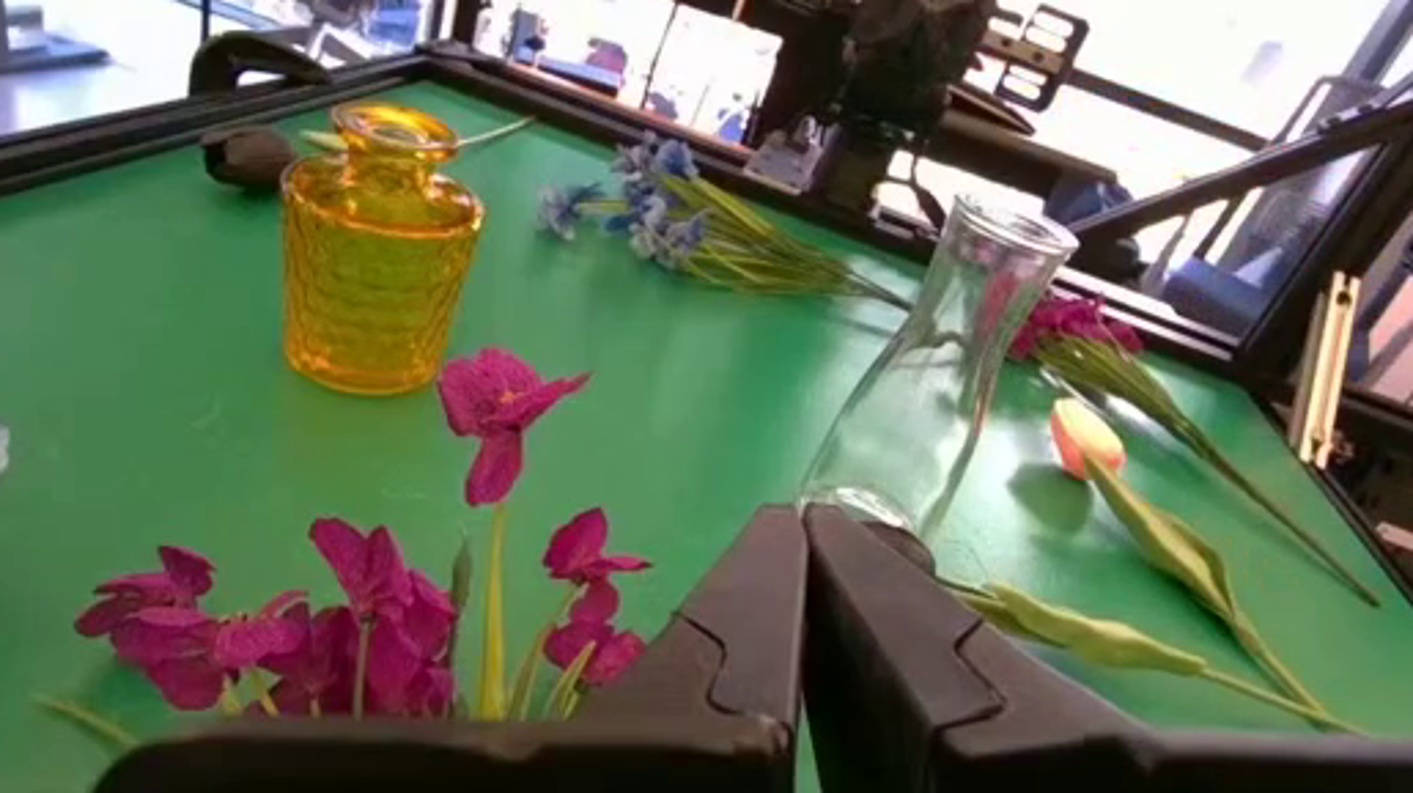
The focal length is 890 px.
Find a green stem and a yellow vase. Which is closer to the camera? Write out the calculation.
Green stem: pixel (69, 709), depth ≈ 21.2 cm
Yellow vase: pixel (380, 215), depth ≈ 32.3 cm
Compare the depths: 21.2 < 32.3
Closer to the camera: green stem
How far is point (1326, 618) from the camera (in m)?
0.446
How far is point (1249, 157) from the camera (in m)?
0.667
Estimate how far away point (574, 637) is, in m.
0.264
